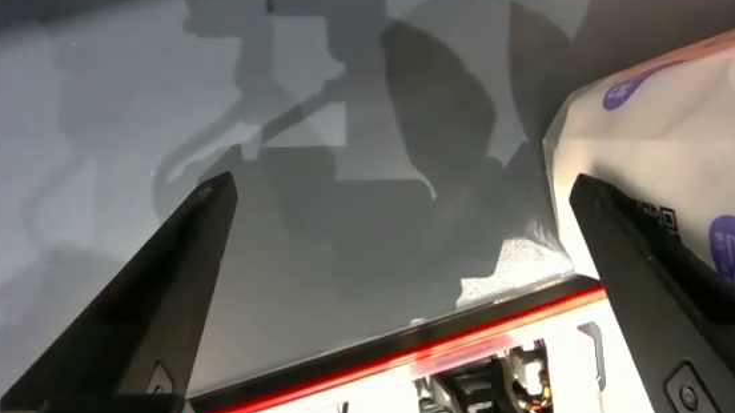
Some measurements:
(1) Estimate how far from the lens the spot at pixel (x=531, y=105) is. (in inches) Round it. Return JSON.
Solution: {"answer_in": 6}
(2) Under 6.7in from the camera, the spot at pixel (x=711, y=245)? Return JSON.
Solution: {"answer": true}
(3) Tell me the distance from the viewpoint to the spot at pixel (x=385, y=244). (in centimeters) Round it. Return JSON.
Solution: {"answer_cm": 16}
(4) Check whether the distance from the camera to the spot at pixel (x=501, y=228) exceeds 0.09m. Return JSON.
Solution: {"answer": true}
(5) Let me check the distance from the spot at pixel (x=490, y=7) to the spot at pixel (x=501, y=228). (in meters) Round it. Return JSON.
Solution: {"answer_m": 0.08}
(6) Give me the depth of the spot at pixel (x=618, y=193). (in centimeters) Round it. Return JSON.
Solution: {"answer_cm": 11}
